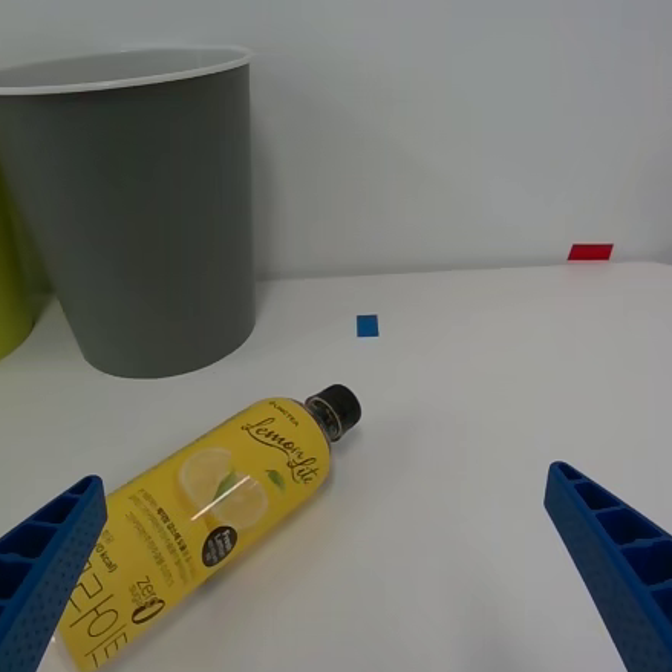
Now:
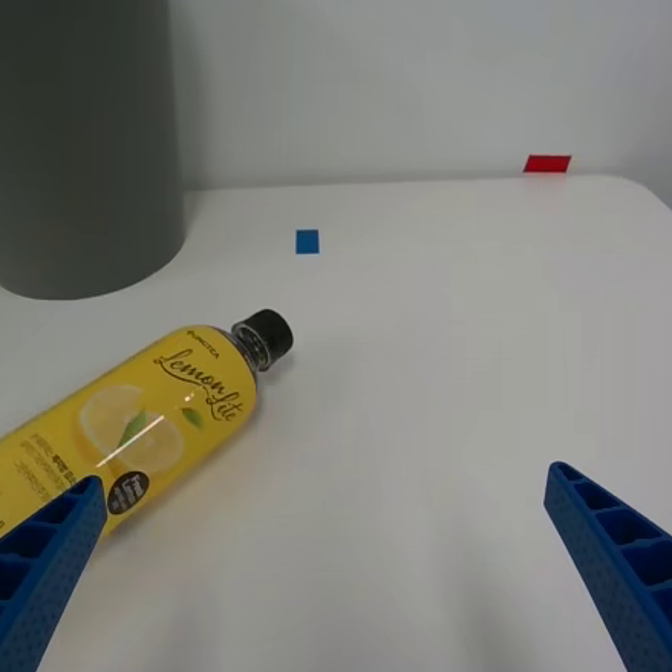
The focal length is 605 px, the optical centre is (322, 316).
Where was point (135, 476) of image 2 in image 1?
[226, 531]
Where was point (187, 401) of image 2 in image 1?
[271, 464]
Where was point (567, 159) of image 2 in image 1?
[609, 247]
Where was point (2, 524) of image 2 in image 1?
[114, 568]
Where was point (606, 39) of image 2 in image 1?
[639, 139]
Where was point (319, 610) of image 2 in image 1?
[394, 662]
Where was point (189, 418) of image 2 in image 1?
[272, 479]
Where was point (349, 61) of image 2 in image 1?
[403, 165]
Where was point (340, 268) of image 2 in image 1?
[399, 349]
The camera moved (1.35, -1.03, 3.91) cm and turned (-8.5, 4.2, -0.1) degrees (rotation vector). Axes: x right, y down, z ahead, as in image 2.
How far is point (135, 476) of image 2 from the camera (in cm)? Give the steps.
Same point in image 1: (226, 531)
Lens distortion: small
Without the rotation = (226, 531) rotated by (8.5, -4.2, 0.1) degrees = (184, 436)
Disparity in x = 184 − 135 = 49 px
Pixels from centre = 184 − 322 = -138 px
Depth = (focal length × move right − pixels from centre × move ahead) / disparity = (605 × 1.35 − (-138) × 3.91) / 49 = (816.75 − (-539.58)) / 49 = 1356.33 / 49 = 27.7 cm
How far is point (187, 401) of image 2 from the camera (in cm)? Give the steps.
Same point in image 1: (271, 464)
Lens distortion: small
Without the rotation = (271, 464) rotated by (8.5, -4.2, 0.1) degrees = (228, 372)
Disparity in x = 228 − 187 = 41 px
Pixels from centre = 228 − 322 = -94 px
Depth = (focal length × move right − pixels from centre × move ahead) / disparity = (605 × 1.35 − (-94) × 3.91) / 41 = (816.75 − (-367.54)) / 41 = 1184.29 / 41 = 28.9 cm
